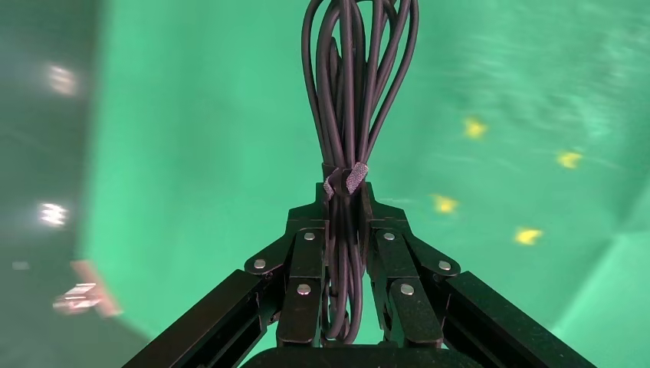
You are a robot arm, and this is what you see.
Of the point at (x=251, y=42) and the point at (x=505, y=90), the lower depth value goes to the point at (x=505, y=90).
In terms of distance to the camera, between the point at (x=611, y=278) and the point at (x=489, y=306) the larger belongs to the point at (x=611, y=278).
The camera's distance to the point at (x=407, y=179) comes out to 10.1 inches.
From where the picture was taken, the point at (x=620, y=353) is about 9.6 inches away.
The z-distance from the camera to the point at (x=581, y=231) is 9.0 inches.
